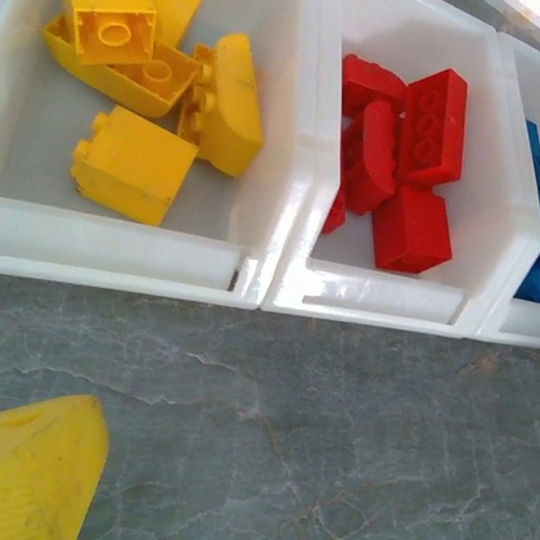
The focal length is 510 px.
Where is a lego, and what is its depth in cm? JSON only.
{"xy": [134, 163], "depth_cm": 21.0}
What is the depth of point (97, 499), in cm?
19.1
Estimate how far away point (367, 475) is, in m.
0.25
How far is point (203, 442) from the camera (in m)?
0.22
